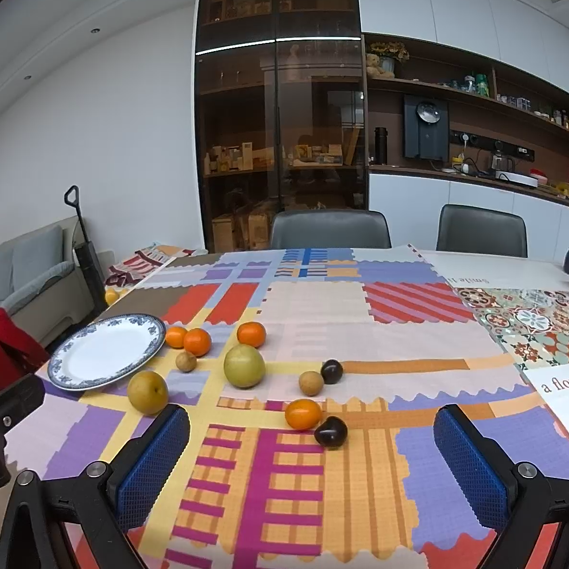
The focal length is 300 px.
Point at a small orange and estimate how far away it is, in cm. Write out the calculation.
Pixel: (252, 332)
Endpoints: (237, 329), (265, 337)
Span in the image = sqrt((265 - 237)**2 + (337 - 329)**2) = 29 px
Real span ~ 4.0 cm
Distance = focal length * real span / span in the image = 300 * 4.0 / 29 = 41.4 cm
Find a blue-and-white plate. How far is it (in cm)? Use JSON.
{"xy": [108, 350], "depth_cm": 39.0}
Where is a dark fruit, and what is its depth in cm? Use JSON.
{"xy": [330, 435], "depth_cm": 24.6}
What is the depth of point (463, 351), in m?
0.378
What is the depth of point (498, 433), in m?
0.247
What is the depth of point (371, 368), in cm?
35.8
